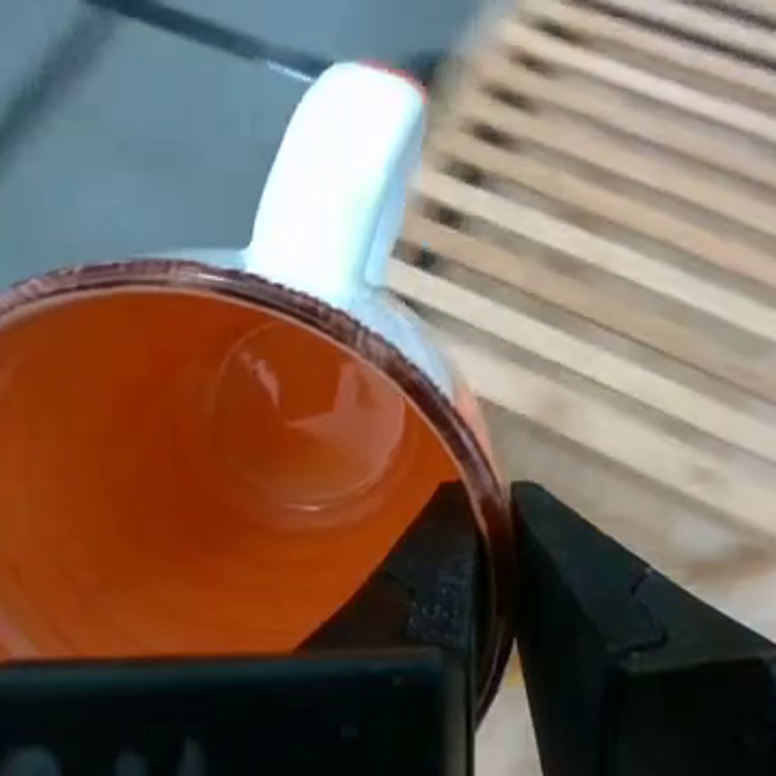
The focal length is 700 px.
The width of the white handle near <328, 218> is 2.0 cm.
In the depth comparison of the white handle near <328, 218> and the orange mug near <160, 445>, the closer one is the white handle.
